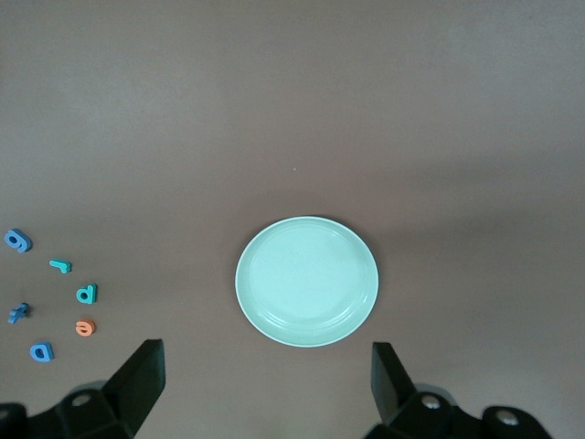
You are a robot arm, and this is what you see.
Question: Determine the physical width of the plate.
[a] 0.197 meters
[b] 0.314 meters
[c] 0.501 meters
[d] 0.123 meters
Answer: a

Question: How far off is the plate from whoever took this picture?
[a] 0.936 meters
[b] 0.148 meters
[c] 0.274 meters
[d] 0.506 meters
Answer: d

